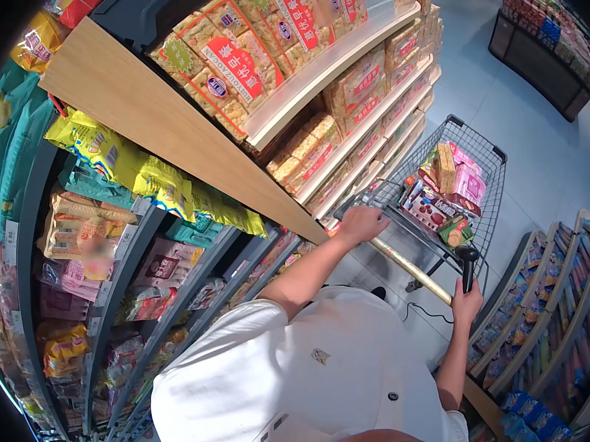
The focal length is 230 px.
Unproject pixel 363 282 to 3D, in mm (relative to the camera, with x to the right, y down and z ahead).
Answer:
(439, 397, 1382)

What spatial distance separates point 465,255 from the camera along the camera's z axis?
462mm

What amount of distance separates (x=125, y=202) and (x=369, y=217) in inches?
21.46

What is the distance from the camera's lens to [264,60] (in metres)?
0.291

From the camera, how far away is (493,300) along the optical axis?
0.964 meters

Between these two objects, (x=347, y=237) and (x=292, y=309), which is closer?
(x=292, y=309)

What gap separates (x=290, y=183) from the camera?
0.603 meters

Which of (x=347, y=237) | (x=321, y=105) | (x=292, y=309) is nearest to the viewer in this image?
(x=292, y=309)

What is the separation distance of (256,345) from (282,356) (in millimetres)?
31

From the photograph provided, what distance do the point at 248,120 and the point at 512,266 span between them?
1687 mm

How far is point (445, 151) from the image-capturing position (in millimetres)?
814

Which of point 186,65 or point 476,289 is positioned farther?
point 476,289

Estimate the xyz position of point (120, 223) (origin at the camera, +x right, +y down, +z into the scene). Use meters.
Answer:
(-0.342, 0.001, 0.347)

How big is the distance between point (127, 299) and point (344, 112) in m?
0.816

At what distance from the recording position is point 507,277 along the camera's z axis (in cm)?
93.8

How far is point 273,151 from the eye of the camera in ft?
2.039

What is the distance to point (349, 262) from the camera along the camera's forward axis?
1.466m

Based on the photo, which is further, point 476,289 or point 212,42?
point 476,289

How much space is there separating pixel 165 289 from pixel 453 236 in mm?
1068

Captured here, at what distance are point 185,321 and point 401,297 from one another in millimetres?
1265

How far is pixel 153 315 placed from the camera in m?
0.621

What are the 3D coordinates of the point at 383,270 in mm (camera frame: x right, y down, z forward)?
(571, 314, 1358)

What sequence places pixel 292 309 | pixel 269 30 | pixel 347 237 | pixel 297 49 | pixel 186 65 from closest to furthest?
pixel 186 65 < pixel 269 30 < pixel 297 49 < pixel 292 309 < pixel 347 237
